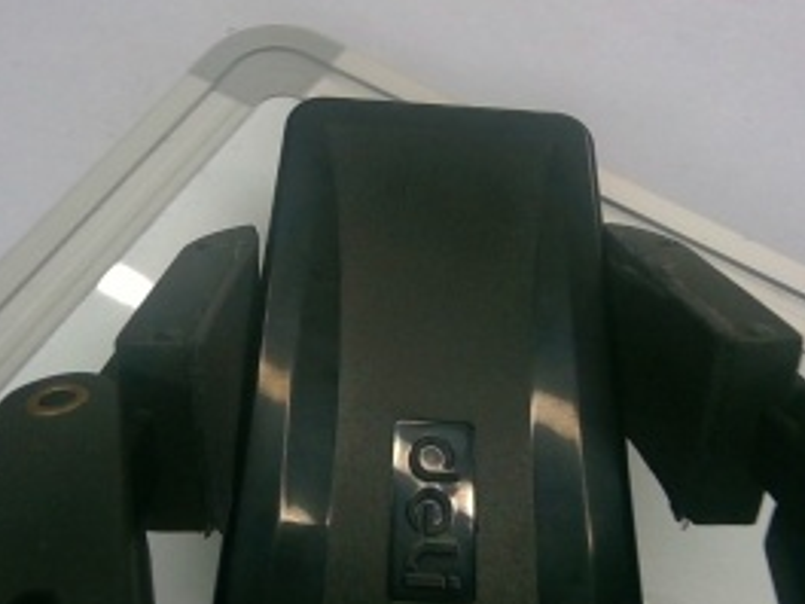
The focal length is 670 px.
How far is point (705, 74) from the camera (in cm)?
16.9
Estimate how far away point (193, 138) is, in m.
0.139
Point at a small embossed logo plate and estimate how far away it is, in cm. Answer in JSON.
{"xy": [431, 507], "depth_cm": 7.4}
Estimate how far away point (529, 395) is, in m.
0.081
